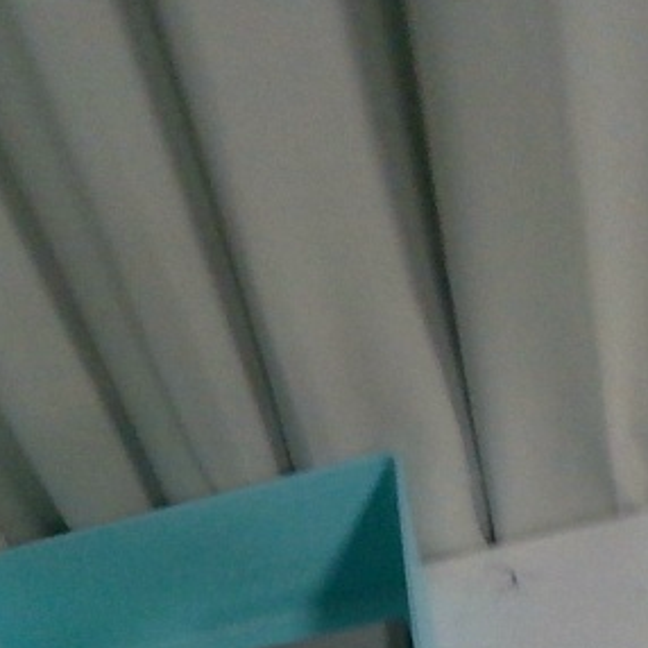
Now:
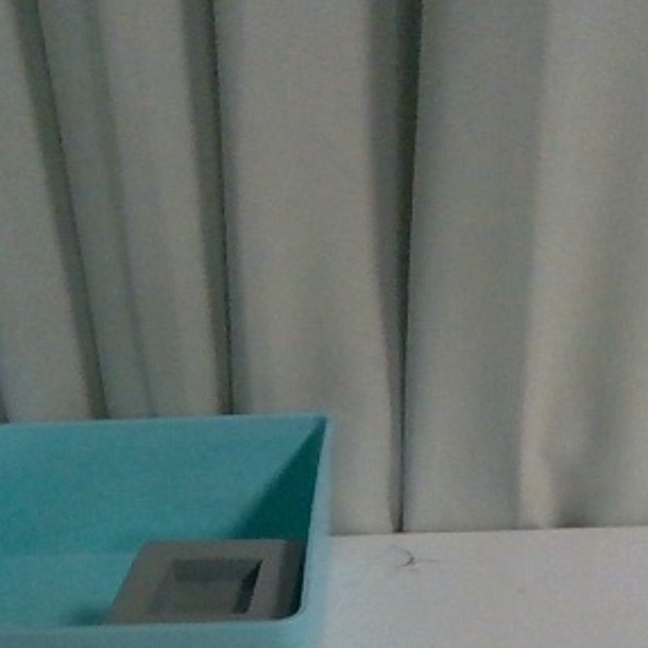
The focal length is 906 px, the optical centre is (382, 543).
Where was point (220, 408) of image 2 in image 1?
[278, 461]
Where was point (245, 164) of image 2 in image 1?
[248, 219]
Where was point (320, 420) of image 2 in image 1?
[387, 460]
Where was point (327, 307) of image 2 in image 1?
[369, 341]
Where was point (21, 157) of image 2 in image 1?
[11, 271]
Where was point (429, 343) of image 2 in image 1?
[487, 353]
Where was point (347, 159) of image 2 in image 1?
[357, 183]
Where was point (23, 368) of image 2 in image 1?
[71, 476]
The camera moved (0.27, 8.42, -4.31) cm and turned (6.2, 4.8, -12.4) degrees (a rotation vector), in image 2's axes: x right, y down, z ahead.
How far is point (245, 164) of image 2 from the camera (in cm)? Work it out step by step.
Match in image 1: (248, 219)
Lens distortion: small
With the camera's turn undone = (248, 219) rotated by (-6.2, -4.8, 12.4) degrees = (237, 293)
Disparity in y = 293 - 164 = 129 px
Pixels from centre = 293 - 543 = -250 px
Depth = (focal length * move down - pixels from centre * move ahead) / disparity = (906 * 8.42 - (-250) * (-4.31)) / 129 = (7628.52 - 1077.5) / 129 = 6551.02 / 129 = 50.8 cm
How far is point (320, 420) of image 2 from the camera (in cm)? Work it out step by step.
Match in image 1: (387, 460)
Lens distortion: small
With the camera's turn undone = (387, 460) rotated by (-6.2, -4.8, 12.4) degrees = (319, 552)
Disparity in y = 552 - 420 = 132 px
Pixels from centre = 552 - 543 = 9 px
Depth = (focal length * move down - pixels from centre * move ahead) / disparity = (906 * 8.42 - 9 * (-4.31)) / 132 = (7628.52 - (-38.79)) / 132 = 7667.31 / 132 = 58.1 cm
